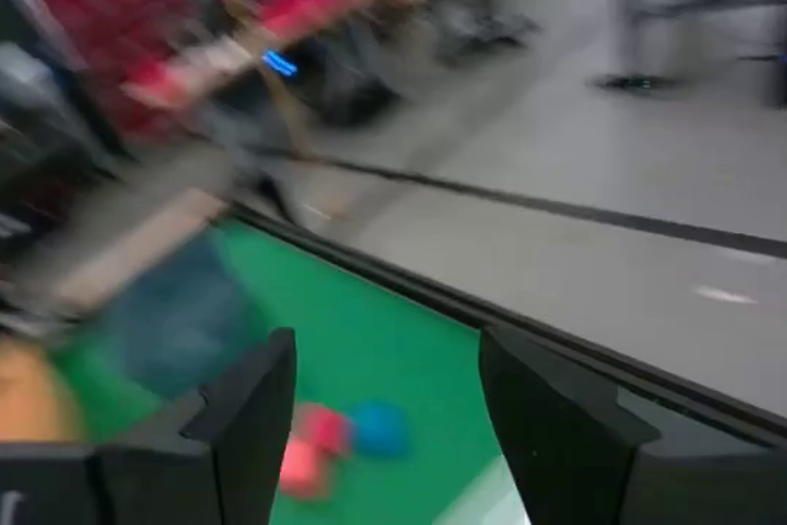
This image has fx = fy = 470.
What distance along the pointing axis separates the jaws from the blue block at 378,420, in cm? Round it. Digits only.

20

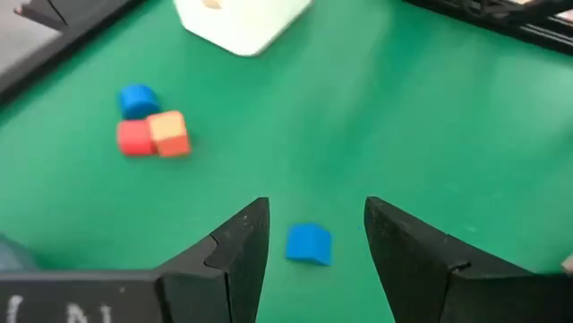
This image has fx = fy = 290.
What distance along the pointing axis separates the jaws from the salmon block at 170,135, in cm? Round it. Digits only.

16

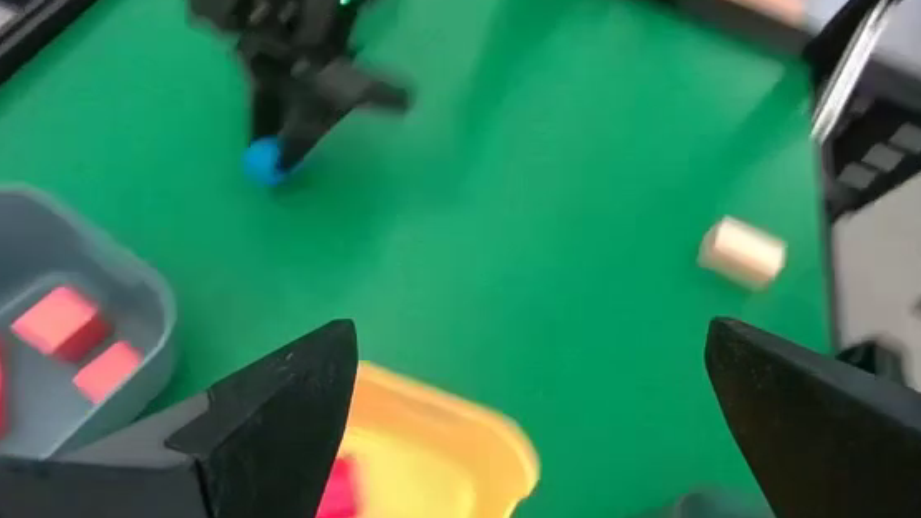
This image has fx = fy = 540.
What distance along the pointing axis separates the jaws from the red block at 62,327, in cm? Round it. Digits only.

18

